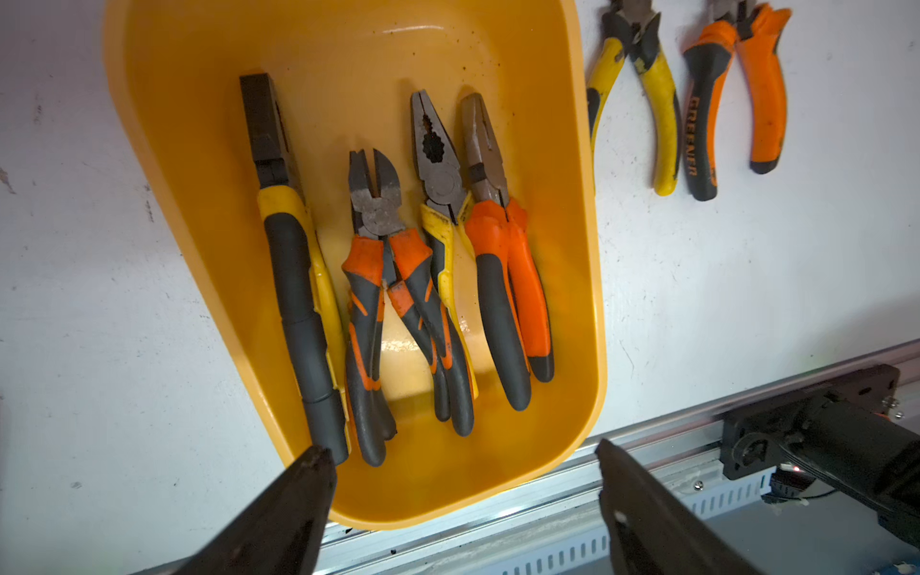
Input: what depth is the pliers @ (739, 30) at
(a) 0.392 meters
(b) 0.190 meters
Output: (b)
Input: you're the gripper. is the shallow yellow plastic storage box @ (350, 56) less than 0.27 meters from your fingertips?
(a) Yes
(b) No
Output: (a)
Input: State the lateral offset of the pliers @ (739, 30) with respect to the gripper tips.
(a) left: 0.165 meters
(b) right: 0.165 meters
Output: (b)
Input: gripper cam: up or down to line up with the pliers @ (739, 30)?
(a) down
(b) up
Output: (b)
